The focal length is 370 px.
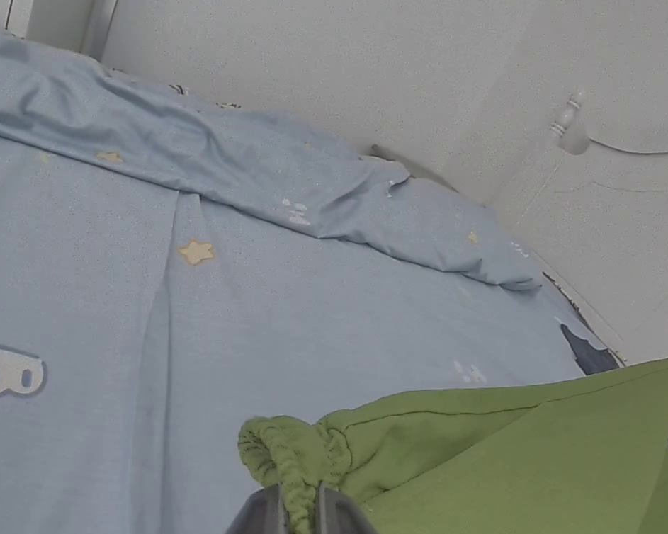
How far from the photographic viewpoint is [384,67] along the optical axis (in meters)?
1.403

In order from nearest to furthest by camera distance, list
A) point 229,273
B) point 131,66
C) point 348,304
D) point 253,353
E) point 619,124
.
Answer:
1. point 253,353
2. point 229,273
3. point 348,304
4. point 619,124
5. point 131,66

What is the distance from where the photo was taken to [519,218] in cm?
122.4

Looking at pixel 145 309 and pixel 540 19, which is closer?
pixel 145 309

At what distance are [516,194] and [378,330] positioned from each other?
3.740 feet

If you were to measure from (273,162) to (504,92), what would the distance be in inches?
57.22

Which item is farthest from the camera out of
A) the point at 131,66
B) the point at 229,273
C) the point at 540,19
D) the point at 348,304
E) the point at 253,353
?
the point at 540,19

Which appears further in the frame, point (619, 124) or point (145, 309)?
point (619, 124)

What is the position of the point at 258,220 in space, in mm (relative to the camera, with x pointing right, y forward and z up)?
(-88, 429, 56)

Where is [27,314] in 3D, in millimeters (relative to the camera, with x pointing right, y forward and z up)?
(-180, 172, -25)

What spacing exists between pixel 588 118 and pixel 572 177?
22.0cm

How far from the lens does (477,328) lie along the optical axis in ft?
1.598

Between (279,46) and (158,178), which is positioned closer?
(158,178)

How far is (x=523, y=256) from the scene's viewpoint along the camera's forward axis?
0.798 metres

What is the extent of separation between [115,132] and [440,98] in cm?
149.2

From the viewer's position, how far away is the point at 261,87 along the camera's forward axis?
4.307 feet

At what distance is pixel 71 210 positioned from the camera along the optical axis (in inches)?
10.62

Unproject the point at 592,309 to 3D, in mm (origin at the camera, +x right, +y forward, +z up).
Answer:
(744, 936, -106)

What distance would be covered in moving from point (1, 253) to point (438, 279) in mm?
541

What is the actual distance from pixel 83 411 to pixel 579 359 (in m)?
0.746

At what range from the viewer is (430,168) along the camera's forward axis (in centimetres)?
173.0

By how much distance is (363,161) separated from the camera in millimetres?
650

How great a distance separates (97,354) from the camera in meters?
0.179
